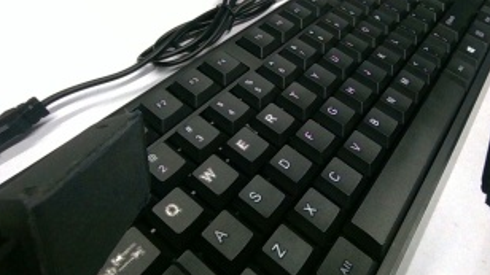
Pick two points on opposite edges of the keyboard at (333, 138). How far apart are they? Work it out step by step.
True span ~ 12.8 cm
Edge pixels: (181, 68), (434, 185)
Apparent span = sqrt((434 - 181)**2 + (185 - 68)**2) = 279 px
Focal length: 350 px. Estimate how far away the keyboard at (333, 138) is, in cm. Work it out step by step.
Distance = focal length * true span / apparent span = 350 * 12.8 / 279 = 16.1 cm
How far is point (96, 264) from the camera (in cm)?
6.9
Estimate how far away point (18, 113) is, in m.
0.15
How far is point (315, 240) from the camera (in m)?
0.12
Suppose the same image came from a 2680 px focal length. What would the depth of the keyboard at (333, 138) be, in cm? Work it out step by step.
Distance = focal length * true span / apparent span = 2680 * 12.8 / 279 = 123.0 cm
